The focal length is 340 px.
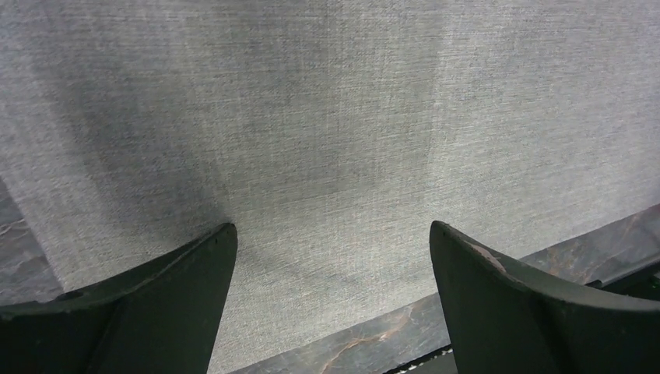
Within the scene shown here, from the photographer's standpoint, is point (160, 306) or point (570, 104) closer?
point (160, 306)

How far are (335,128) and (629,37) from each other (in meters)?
0.201

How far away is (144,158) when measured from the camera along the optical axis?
124 millimetres

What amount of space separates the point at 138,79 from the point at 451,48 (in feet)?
0.437

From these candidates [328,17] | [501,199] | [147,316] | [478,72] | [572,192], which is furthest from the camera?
[572,192]

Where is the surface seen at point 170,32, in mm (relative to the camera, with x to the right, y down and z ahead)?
(-55, -52, 111)

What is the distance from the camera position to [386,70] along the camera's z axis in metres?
0.149

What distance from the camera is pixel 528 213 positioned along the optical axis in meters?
0.244

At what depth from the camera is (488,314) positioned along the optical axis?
0.303 ft

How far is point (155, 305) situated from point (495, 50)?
0.181 meters

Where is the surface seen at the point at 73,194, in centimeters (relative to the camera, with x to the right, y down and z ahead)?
(-9.5, 0.2, 12.0)

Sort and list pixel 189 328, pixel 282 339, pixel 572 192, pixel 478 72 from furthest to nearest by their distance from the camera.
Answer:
pixel 572 192 → pixel 282 339 → pixel 478 72 → pixel 189 328

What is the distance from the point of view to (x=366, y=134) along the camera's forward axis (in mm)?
160

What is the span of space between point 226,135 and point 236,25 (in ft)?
0.133

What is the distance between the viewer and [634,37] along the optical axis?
0.209 m

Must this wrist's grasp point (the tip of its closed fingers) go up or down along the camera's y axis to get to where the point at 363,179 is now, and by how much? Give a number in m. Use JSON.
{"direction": "up", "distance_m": 0.023}

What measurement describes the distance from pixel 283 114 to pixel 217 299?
0.250 ft

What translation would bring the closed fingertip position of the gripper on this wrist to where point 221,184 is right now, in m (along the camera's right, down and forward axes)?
(-0.046, -0.020, -0.008)

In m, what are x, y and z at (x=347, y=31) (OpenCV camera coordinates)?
(0.005, -0.063, 0.135)

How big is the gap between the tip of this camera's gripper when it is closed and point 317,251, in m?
0.034

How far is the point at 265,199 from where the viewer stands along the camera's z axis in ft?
0.500

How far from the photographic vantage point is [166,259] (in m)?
0.101

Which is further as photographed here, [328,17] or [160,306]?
[328,17]

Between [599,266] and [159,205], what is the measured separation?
40.5 cm

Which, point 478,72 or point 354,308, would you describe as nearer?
point 478,72

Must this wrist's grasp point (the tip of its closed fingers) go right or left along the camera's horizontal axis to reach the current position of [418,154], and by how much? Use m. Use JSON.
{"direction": "right", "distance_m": 0.046}

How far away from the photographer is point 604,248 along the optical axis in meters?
0.326
